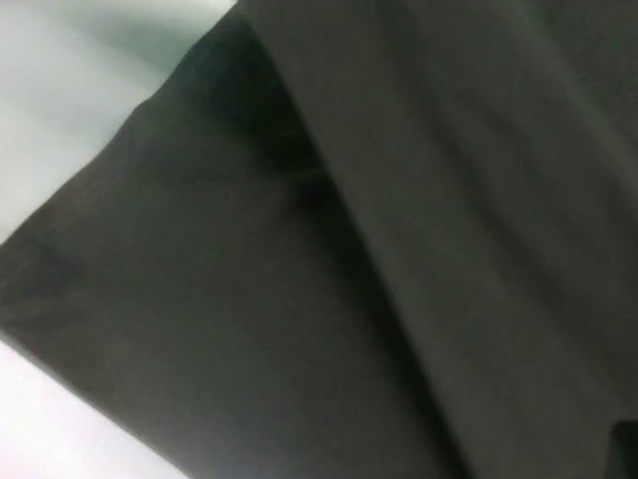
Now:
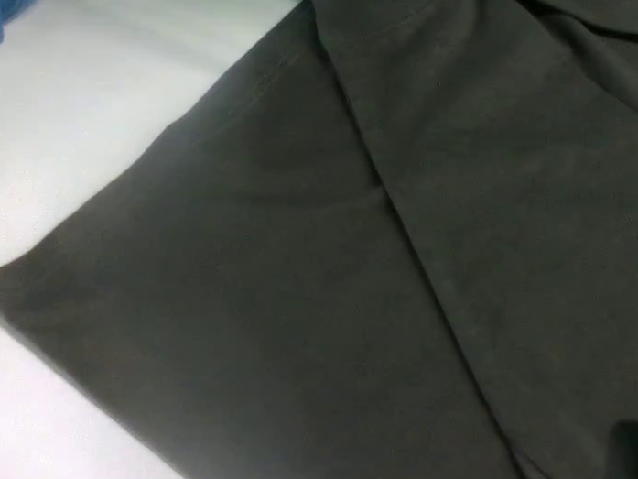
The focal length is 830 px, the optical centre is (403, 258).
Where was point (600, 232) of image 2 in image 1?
[599, 196]
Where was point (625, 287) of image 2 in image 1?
[624, 251]
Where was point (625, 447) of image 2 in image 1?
on the gripper
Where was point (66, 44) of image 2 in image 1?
[55, 4]
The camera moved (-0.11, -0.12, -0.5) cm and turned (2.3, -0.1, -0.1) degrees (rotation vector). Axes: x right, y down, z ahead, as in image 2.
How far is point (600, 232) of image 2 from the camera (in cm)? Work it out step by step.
Same point in image 1: (599, 196)
Lens distortion: small
With the camera's turn undone = (599, 196) rotated by (-2.3, 0.1, 0.1) degrees = (600, 230)
Parallax in y = 230 - 232 = -2 px, too small to triangulate
Depth by eye ≈ 42.6 cm
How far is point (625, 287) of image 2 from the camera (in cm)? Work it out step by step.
Same point in image 1: (624, 251)
Lens distortion: small
With the camera's turn undone = (624, 251) rotated by (-2.3, 0.1, 0.1) degrees = (626, 285)
Parallax in y = 285 - 287 = -2 px, too small to triangulate
Depth by eye ≈ 41.1 cm
